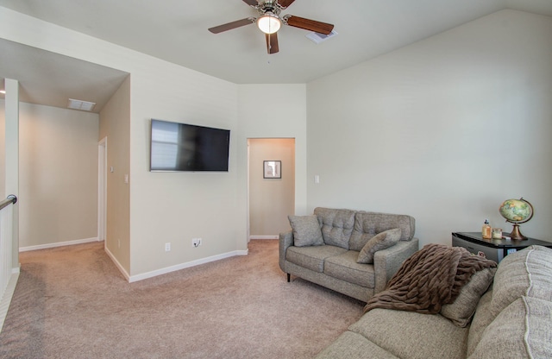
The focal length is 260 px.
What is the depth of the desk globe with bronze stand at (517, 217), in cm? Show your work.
Opposite edges: (520, 197), (520, 240)
Actual span ≈ 36.4 cm
Apparent span = 240 - 197 = 43 px
Depth = focal length · actual span / apparent span = 260 · 36.4 / 43 = 220.1 cm
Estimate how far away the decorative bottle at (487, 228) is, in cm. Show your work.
Opposite edges: (486, 218), (486, 239)
Actual span ≈ 18.1 cm
Apparent span = 239 - 218 = 21 px
Depth = focal length · actual span / apparent span = 260 · 18.1 / 21 = 224.1 cm
